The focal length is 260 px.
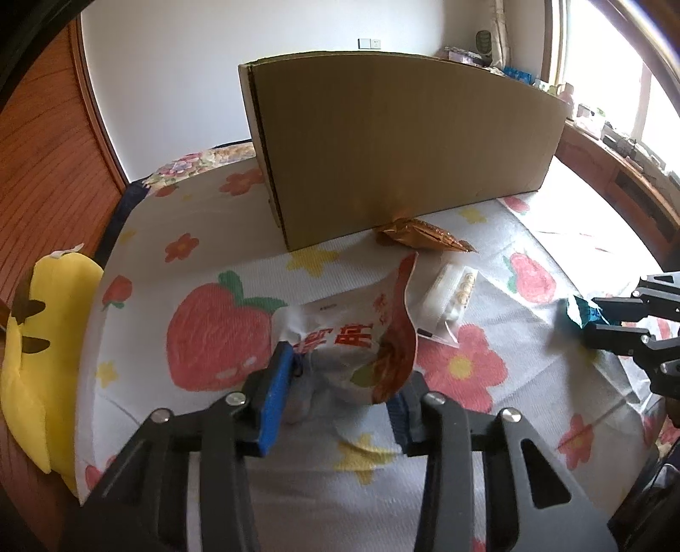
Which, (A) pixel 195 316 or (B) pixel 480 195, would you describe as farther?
(B) pixel 480 195

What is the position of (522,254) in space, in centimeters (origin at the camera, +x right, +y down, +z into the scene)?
(14.5, -2.2, 16.8)

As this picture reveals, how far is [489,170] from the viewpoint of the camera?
180 mm

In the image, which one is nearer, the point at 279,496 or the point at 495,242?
the point at 279,496

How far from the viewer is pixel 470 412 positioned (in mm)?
73

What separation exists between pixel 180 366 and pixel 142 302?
0.227ft

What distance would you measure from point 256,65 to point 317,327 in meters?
0.13

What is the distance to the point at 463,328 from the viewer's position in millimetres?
134

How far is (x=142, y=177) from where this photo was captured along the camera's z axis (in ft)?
4.71

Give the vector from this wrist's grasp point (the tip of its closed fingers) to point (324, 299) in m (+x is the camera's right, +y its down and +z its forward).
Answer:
(-0.007, -0.025, 0.020)

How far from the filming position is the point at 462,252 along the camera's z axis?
0.17 meters

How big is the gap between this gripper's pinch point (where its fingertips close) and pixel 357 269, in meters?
0.06

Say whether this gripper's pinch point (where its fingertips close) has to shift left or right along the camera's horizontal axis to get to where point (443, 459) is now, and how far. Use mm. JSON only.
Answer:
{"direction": "right", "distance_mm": 27}

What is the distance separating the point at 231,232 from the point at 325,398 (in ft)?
0.48

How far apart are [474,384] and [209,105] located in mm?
1929

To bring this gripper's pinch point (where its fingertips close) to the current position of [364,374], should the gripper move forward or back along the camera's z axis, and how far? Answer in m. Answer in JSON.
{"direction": "back", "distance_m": 0.033}

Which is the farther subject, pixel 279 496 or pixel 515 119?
pixel 515 119

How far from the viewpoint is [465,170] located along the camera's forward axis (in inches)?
6.77

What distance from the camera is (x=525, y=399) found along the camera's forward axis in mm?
102

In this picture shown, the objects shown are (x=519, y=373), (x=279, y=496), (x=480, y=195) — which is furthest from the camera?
(x=480, y=195)

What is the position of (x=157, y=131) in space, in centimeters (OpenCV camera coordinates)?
(-123.8, -103.2, 125.5)

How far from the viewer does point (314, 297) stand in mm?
152

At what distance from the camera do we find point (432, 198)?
184 millimetres

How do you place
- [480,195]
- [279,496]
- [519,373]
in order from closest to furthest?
[279,496] → [519,373] → [480,195]

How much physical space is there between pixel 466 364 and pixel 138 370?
18.9 centimetres

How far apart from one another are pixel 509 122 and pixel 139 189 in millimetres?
1016

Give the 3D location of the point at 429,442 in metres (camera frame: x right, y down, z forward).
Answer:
(0.028, 0.048, 0.064)
